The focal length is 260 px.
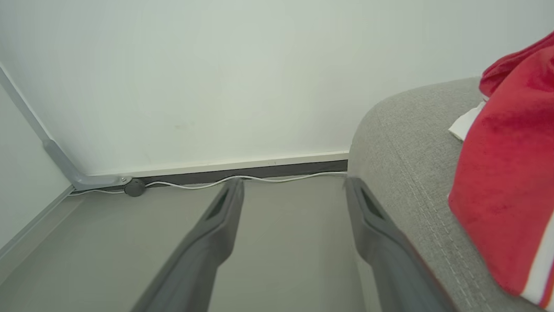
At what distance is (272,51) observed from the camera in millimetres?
598

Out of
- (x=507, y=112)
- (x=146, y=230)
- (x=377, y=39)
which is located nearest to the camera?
(x=507, y=112)

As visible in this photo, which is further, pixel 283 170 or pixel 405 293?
pixel 283 170

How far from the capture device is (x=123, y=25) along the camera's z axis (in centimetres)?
60.1

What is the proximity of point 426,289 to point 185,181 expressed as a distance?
2.779ft

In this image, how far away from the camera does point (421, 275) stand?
0.209 feet

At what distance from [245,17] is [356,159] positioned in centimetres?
40.7

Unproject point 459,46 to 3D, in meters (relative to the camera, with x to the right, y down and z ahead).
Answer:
(0.398, -0.238, 0.543)

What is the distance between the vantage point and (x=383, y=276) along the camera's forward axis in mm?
70

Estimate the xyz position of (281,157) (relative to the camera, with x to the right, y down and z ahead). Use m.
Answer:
(0.014, 0.005, 0.755)

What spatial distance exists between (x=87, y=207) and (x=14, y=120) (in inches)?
12.59

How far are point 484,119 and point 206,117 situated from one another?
2.134 feet

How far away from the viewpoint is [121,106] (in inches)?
28.30

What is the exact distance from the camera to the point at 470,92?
0.948ft

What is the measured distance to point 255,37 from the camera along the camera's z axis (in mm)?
585

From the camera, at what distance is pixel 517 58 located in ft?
0.538

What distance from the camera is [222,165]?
0.789 m

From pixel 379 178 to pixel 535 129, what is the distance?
14.4cm

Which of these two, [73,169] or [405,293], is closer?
[405,293]

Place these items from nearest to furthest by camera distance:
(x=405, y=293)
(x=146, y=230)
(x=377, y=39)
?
(x=405, y=293), (x=377, y=39), (x=146, y=230)

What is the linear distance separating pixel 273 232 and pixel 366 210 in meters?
0.549

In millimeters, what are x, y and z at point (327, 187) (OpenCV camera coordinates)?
(142, 88, 702)
